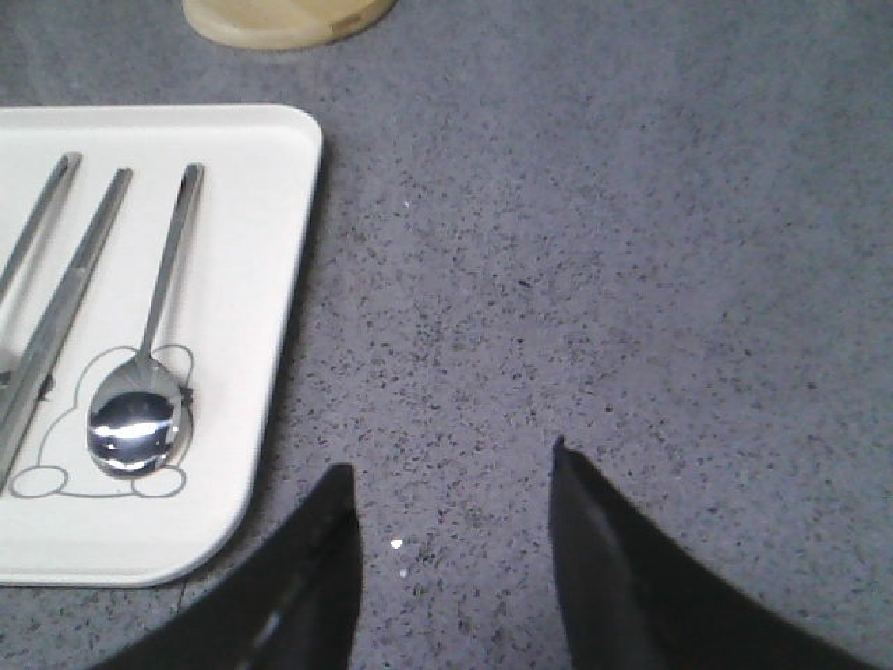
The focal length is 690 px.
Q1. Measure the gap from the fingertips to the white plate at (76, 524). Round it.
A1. The gap is 0.20 metres.

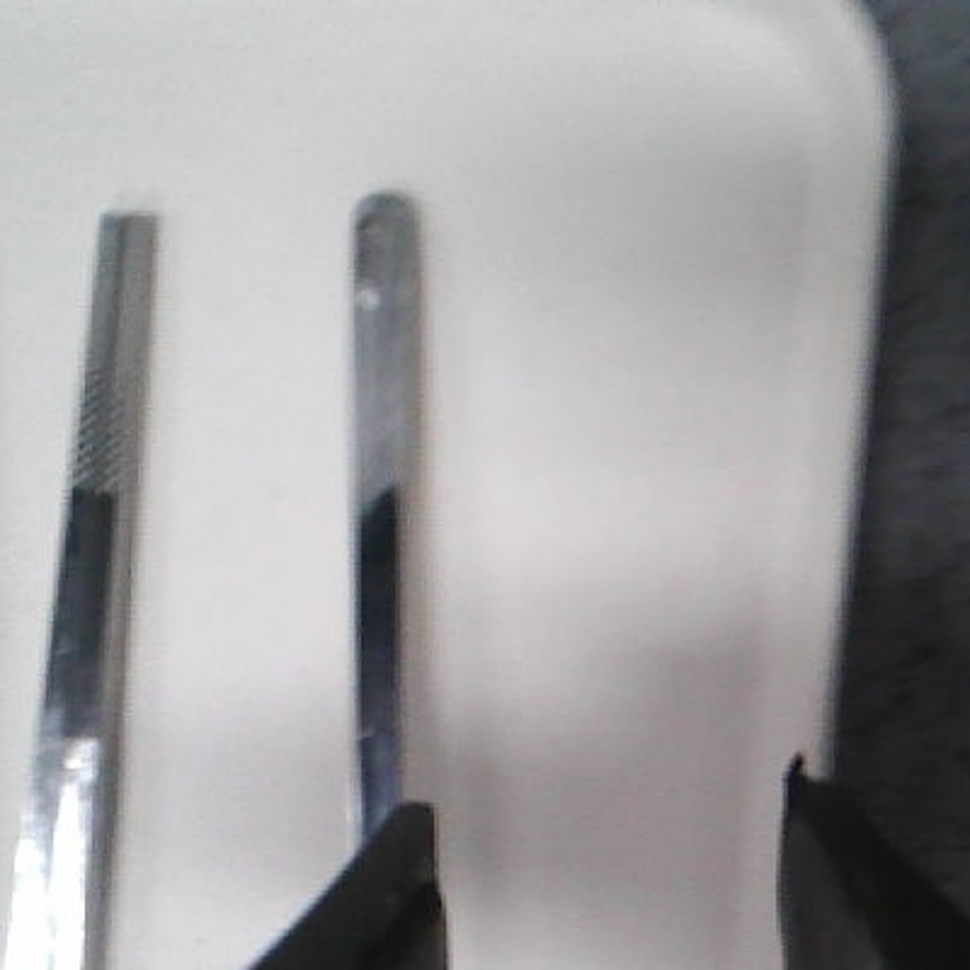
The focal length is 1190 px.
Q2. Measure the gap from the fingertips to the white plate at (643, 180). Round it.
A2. The gap is 0.11 metres.

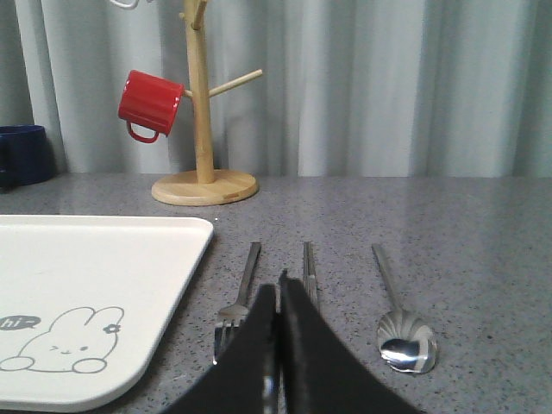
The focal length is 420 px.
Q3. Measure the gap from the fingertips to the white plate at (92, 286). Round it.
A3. The gap is 0.29 metres.

